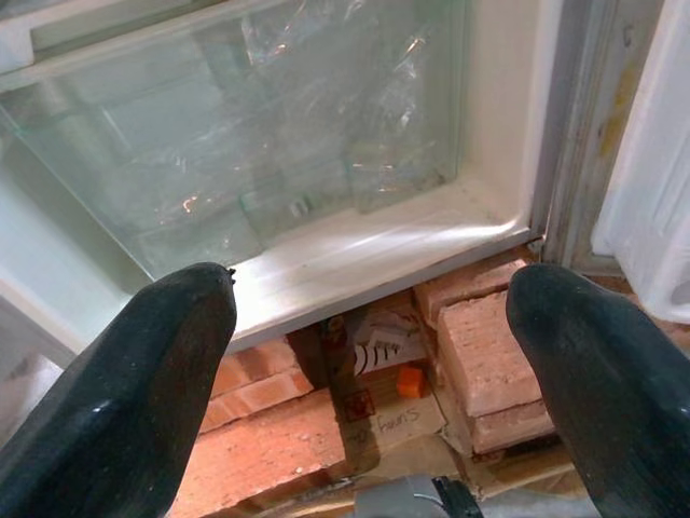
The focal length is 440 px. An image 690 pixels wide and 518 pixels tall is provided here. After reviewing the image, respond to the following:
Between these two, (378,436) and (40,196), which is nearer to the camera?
(40,196)

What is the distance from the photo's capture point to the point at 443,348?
45.0 cm

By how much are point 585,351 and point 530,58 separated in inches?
11.78

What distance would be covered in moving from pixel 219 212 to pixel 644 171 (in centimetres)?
32.7

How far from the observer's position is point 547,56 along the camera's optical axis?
0.296m

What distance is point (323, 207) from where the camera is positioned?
0.443 meters

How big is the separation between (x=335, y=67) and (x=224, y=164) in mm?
121

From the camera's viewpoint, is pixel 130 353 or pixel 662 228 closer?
pixel 130 353

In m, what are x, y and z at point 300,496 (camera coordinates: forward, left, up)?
(0.479, 0.053, -0.261)

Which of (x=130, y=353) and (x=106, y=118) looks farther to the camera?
(x=106, y=118)

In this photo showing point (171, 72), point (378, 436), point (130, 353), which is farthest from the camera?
point (378, 436)

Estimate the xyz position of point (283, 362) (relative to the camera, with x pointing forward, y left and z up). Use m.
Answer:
(0.468, 0.070, -0.111)

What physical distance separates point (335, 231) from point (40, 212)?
0.805ft

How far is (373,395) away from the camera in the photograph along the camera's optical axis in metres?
0.574

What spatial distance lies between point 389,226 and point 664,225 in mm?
229

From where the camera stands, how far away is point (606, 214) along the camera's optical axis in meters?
0.328

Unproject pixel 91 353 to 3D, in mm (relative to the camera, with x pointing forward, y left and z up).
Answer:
(63, 37, -14)

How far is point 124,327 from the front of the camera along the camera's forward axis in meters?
0.067

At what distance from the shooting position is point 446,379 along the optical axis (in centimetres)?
47.8

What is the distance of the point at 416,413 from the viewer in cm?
54.7

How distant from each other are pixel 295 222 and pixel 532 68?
0.246 metres

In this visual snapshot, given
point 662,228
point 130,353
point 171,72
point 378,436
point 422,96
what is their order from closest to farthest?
point 130,353
point 662,228
point 171,72
point 422,96
point 378,436

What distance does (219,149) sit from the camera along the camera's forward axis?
0.362 m
